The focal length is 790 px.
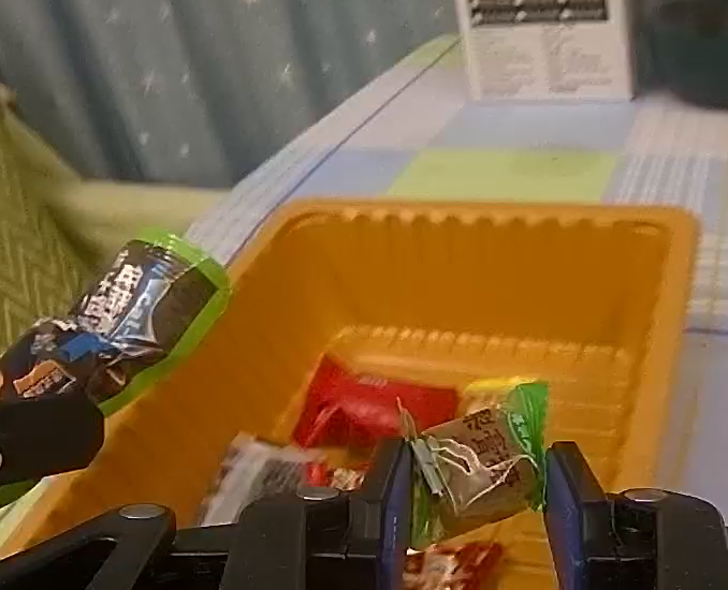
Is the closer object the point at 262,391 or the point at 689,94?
the point at 262,391

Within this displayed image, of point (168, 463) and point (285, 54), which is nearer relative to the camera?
point (168, 463)

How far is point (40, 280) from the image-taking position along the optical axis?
3.576 feet

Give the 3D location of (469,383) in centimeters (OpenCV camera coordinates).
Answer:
(5.0, 4.2, 38.0)

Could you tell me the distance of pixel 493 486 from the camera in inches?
5.47

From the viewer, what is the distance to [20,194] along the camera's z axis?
3.616 feet

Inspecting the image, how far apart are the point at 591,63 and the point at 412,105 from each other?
0.535ft

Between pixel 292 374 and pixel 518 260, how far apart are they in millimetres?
126

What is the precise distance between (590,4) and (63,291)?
848mm

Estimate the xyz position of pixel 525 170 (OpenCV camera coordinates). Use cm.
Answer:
(10.9, -8.5, 53.6)

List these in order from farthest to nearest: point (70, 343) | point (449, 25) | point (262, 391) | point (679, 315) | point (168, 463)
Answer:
point (449, 25) > point (262, 391) > point (168, 463) > point (679, 315) > point (70, 343)

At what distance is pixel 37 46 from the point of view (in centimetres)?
122.2

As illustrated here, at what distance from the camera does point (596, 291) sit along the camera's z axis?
363 millimetres

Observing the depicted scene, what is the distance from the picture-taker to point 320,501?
98 mm

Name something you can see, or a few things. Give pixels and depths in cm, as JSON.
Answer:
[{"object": "orange tray", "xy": [481, 235], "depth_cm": 38.0}, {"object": "small brown-and-green candy", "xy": [481, 460], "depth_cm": 14.3}]

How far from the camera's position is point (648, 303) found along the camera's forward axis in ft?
1.125

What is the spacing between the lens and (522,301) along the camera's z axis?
15.12 inches

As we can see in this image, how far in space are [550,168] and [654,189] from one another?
8.0 cm
